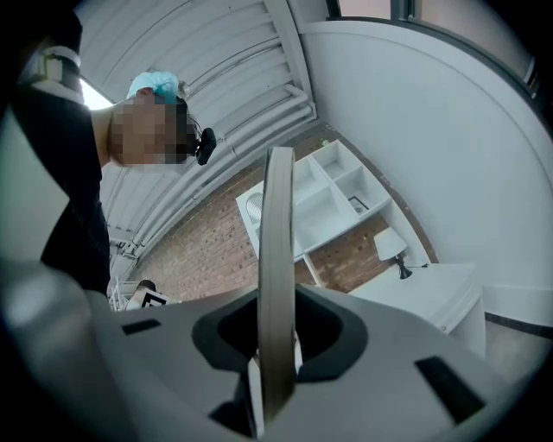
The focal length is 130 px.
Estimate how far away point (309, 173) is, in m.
1.158
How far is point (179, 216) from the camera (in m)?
1.756
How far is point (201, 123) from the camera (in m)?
1.175
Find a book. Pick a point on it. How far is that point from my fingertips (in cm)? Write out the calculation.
Where the fingertips would meet: pixel (271, 280), depth ≈ 10.7 cm
Book: pixel (279, 251), depth ≈ 7.7 cm
Forward = object depth − fingertip depth = 7.7 − 10.7 = -3.0 cm
Right of the fingertips ≈ 0.7 cm
Down from the fingertips ≈ -3.4 cm
Distance = √(forward² + right² + down²) = √((-3.0)² + 0.7² + (-3.4)²) = 4.6 cm
